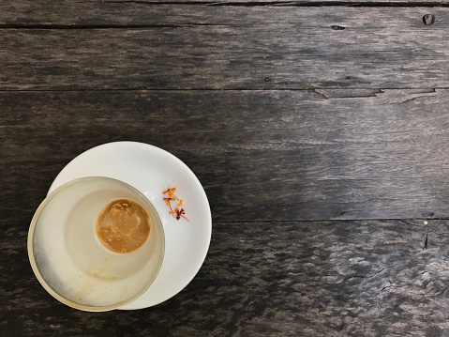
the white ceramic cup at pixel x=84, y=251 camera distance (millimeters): 638
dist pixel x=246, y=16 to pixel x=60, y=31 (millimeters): 163
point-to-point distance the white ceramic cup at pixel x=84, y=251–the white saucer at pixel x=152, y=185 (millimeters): 75
